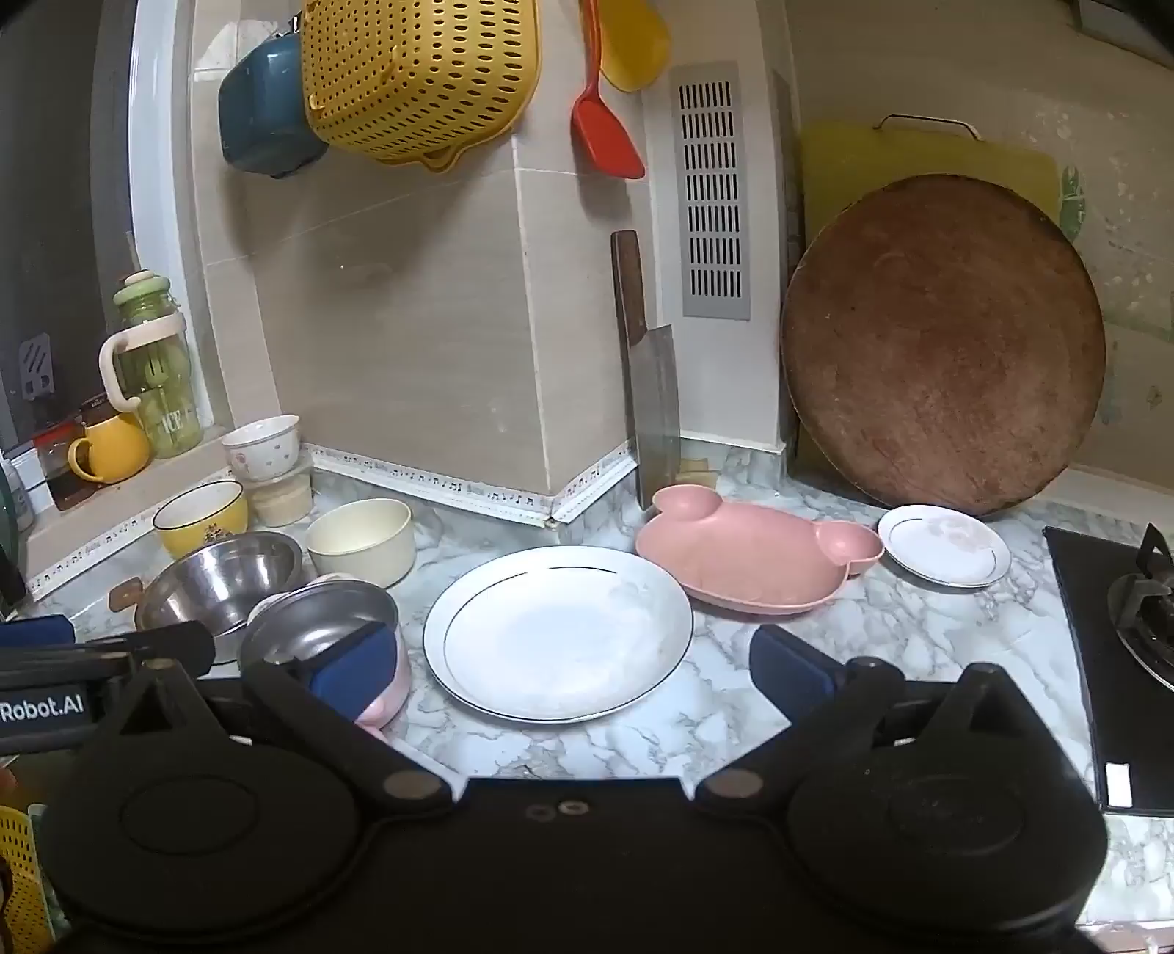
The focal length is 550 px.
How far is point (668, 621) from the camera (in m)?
0.405
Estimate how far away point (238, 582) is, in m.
0.497
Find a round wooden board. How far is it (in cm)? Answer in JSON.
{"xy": [943, 332], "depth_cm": 43.9}
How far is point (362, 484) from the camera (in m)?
0.628
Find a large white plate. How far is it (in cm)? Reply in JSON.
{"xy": [548, 634], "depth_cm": 42.5}
